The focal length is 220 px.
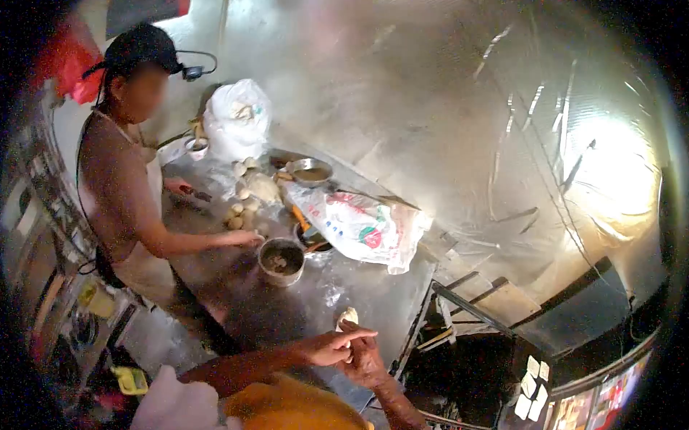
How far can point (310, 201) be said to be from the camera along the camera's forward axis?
851mm

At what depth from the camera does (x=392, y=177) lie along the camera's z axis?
0.892 m

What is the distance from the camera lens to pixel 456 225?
83.9cm

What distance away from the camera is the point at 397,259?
31.19 inches

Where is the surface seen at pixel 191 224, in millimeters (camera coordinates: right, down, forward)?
(-548, 33, 659)

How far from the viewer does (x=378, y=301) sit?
777mm

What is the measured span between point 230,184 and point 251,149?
0.713ft

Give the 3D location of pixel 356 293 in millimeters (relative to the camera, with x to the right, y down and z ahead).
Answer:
(46, 287, 778)

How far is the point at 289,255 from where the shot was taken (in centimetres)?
72.3

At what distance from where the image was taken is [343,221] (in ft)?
2.766

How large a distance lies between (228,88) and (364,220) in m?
0.871

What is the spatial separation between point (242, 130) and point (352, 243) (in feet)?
2.278

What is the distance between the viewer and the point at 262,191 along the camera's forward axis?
0.920 m

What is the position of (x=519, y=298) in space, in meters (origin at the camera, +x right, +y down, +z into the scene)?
(0.865, 0.403, 0.777)

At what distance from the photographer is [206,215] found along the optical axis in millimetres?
722
